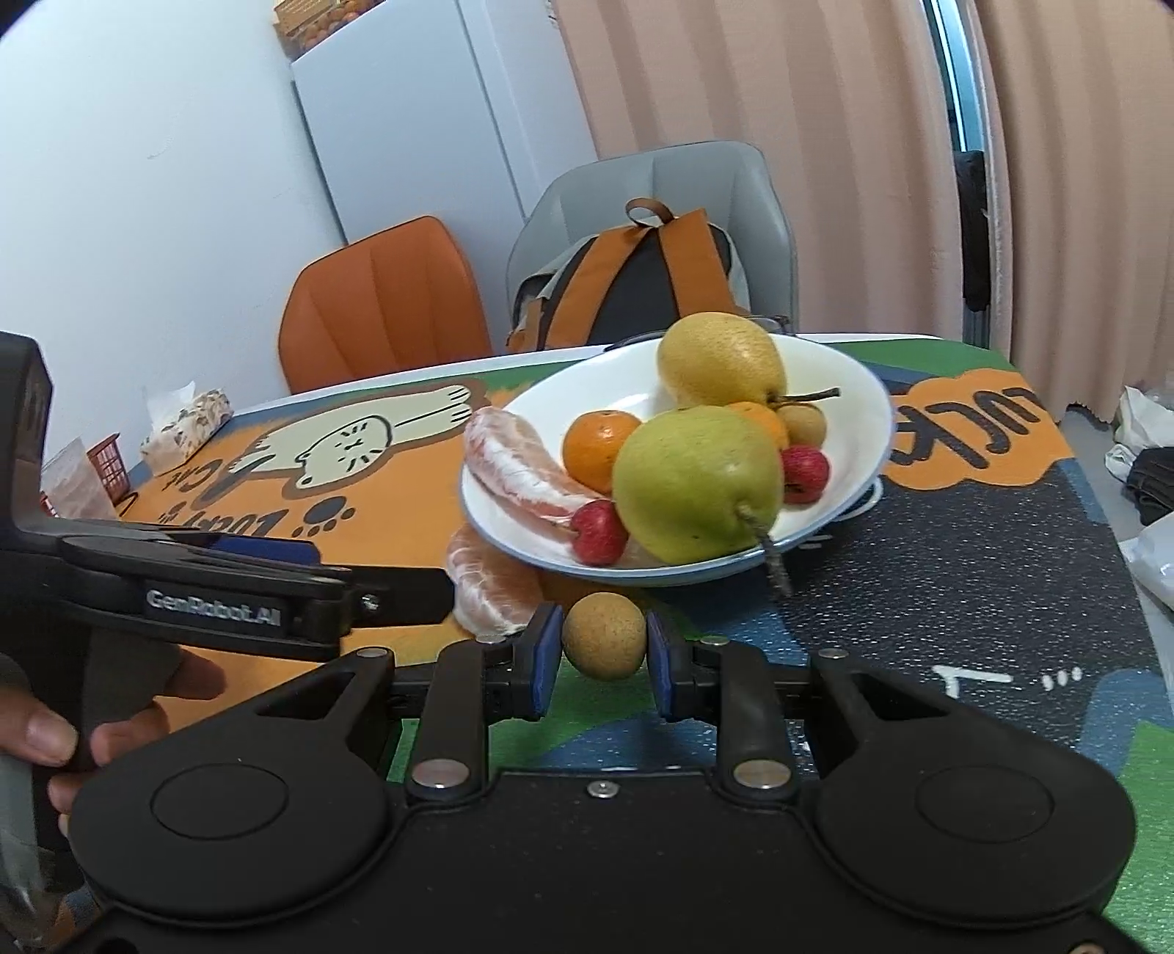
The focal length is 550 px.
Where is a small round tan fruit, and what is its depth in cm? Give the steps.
Pixel: (604, 637)
Opposite edges: (604, 591), (604, 681)
Apparent size = 681 - 591 = 90 px
Actual size ≈ 2.3 cm
Depth = focal length * actual size / apparent size = 550 * 2.3 / 90 = 14.1 cm
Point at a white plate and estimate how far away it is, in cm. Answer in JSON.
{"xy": [844, 380], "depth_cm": 25.3}
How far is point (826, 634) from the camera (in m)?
0.180
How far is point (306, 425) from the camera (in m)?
0.527
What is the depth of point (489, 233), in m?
1.049
